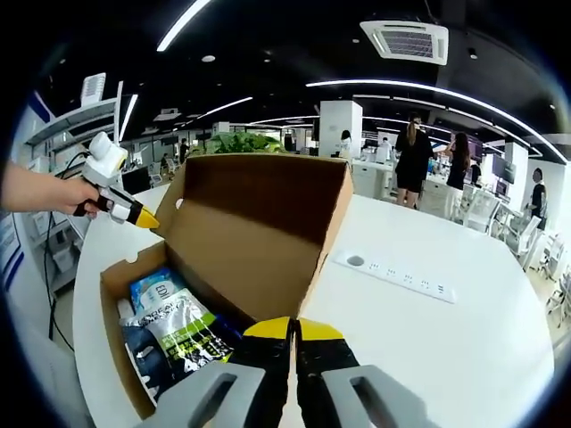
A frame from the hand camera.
pixel 265,237 depth from viewpoint (cm) ... 20.5
measured distance pixel 326,198 to pixel 184,233 (cm) ... 23.5
distant one of pixel 326,198, pixel 180,140 ... pixel 180,140
pixel 184,233 vs pixel 331,202 nearer ... pixel 331,202
line length pixel 180,140 to pixel 331,202 (cm) ... 710.2
